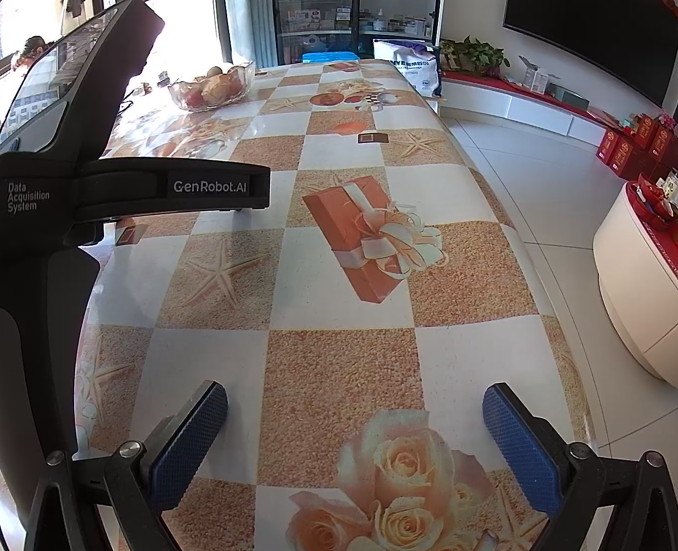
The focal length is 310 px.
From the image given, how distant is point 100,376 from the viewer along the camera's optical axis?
11.3cm

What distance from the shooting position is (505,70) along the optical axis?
4.992ft

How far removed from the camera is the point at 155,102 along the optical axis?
1.383ft

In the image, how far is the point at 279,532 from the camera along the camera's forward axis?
0.076m

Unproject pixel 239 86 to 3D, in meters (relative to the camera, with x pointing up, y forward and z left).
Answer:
(0.243, 0.326, 0.129)

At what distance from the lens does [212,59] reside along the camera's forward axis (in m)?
1.134

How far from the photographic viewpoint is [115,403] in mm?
105

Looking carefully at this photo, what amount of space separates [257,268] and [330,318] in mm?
49

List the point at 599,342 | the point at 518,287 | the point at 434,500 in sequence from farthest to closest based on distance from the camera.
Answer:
1. the point at 599,342
2. the point at 518,287
3. the point at 434,500

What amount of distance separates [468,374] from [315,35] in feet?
6.289

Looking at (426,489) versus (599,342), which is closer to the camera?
(426,489)

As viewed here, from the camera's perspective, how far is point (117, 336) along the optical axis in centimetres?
12.8

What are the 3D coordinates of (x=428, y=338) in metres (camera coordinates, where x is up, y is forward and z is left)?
(-0.026, 0.123, -0.037)

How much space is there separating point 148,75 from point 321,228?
134.7 cm

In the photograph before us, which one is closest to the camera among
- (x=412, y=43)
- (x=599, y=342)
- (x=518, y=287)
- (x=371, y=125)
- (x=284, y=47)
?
(x=518, y=287)

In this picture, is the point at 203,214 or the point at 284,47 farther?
the point at 284,47

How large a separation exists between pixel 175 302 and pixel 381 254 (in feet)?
0.359

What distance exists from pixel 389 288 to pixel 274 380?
66 millimetres

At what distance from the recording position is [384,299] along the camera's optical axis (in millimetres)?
138

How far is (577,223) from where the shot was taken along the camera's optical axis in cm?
101.8

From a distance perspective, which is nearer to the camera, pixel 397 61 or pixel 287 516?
pixel 287 516

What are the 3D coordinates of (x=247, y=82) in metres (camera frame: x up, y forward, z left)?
(0.254, 0.335, 0.122)

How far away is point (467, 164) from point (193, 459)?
24.7cm
